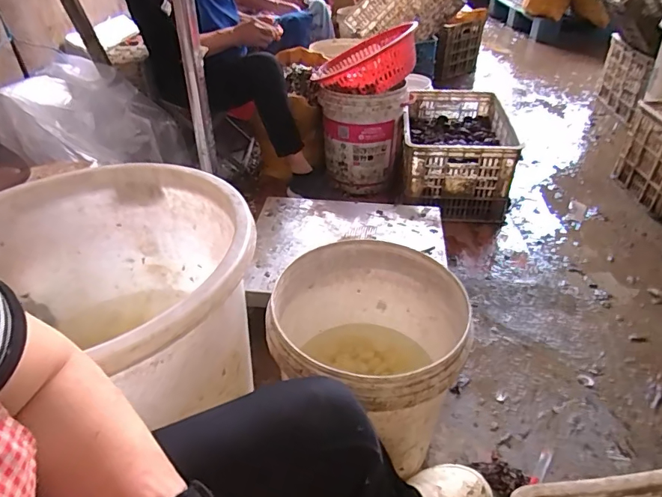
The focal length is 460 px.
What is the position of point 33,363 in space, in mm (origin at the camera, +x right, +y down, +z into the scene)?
(-212, 82, 324)

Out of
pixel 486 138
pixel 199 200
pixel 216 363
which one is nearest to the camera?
pixel 216 363

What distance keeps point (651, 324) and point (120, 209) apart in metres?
1.294

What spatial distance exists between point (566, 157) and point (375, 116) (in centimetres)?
100.9

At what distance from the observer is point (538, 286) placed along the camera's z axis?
131.9 centimetres

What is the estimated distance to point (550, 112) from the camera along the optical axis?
2379 mm

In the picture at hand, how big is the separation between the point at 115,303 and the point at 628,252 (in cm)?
148.8

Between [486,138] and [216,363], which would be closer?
[216,363]

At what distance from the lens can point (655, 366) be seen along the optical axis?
1086 millimetres

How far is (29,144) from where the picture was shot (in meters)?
1.194

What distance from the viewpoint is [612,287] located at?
4.249ft

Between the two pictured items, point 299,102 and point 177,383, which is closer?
point 177,383

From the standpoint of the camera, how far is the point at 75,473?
1.031 ft

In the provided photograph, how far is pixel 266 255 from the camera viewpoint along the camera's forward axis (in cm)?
117.7

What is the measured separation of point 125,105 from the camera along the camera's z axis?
143.8cm

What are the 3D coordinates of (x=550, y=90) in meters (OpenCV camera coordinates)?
(1.235, -0.893, 2.571)

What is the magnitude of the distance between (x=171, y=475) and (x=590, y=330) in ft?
3.708

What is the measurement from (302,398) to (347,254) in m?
0.412

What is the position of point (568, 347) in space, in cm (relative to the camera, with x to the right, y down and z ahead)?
(58.1, 24.3, 111.8)

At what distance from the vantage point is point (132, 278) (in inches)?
34.74

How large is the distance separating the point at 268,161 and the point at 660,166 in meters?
1.393

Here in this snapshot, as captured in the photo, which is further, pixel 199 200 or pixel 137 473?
pixel 199 200

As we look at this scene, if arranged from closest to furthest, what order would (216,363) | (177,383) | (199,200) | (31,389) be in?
(31,389), (177,383), (216,363), (199,200)
